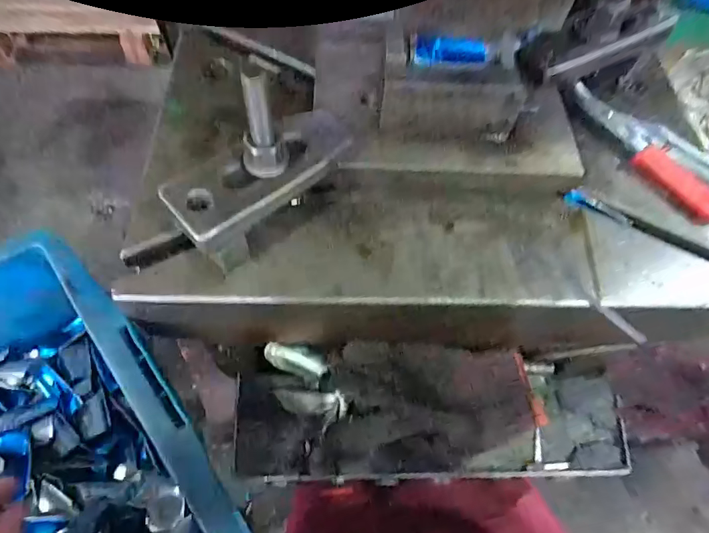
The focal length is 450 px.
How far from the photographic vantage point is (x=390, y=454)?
437 millimetres

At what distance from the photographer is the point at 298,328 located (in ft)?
1.529

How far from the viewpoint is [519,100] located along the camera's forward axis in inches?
14.76

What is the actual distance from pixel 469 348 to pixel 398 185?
7.12 inches

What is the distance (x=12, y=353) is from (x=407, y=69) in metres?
0.483

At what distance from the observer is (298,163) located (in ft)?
1.170

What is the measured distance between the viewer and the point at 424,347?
45.8 cm

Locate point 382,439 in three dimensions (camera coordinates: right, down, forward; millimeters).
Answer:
(27, 167, 438)

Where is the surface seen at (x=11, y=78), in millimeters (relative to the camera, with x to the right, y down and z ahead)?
(-1176, -645, 1549)

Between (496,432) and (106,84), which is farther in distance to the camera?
(106,84)

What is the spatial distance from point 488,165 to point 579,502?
1.034 meters

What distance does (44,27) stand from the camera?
5.039ft

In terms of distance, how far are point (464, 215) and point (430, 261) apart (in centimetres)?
5.5

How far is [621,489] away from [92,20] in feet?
6.859

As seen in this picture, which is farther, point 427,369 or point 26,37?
point 26,37

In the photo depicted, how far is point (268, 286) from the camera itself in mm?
375

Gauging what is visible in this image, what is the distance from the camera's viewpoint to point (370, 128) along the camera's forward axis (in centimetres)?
40.4

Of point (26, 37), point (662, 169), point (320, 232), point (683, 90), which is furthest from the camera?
point (683, 90)

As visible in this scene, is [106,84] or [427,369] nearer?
[427,369]

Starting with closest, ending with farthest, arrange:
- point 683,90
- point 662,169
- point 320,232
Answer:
1. point 320,232
2. point 662,169
3. point 683,90

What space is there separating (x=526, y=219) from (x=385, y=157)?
0.456 feet

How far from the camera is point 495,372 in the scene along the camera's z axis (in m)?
0.456

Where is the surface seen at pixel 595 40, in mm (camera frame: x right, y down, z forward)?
(234, -219, 439)
